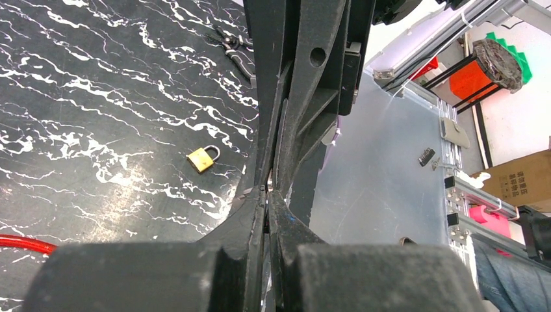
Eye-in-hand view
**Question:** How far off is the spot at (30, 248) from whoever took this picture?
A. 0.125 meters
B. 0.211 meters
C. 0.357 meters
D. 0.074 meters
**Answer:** C

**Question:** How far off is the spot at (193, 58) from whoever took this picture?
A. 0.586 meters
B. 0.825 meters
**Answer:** A

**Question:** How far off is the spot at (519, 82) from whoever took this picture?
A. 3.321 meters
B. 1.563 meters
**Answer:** B

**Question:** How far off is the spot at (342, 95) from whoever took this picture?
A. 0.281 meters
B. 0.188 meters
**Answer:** B

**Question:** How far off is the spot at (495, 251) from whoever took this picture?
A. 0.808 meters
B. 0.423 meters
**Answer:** A

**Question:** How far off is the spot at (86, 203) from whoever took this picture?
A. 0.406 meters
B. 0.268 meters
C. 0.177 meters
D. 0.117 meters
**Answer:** A

